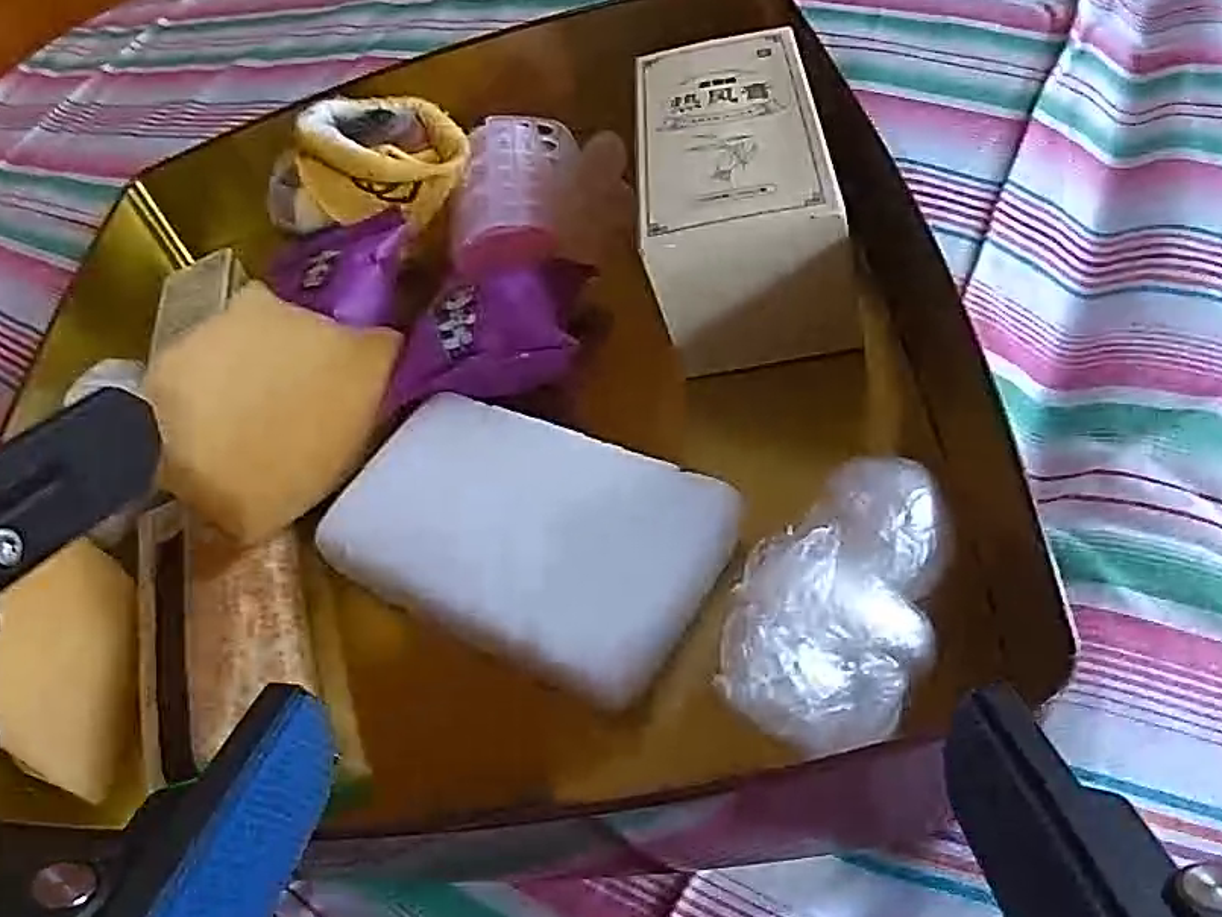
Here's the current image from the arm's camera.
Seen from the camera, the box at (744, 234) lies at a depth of 0.224 m.
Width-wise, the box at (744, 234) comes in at 0.051 m.
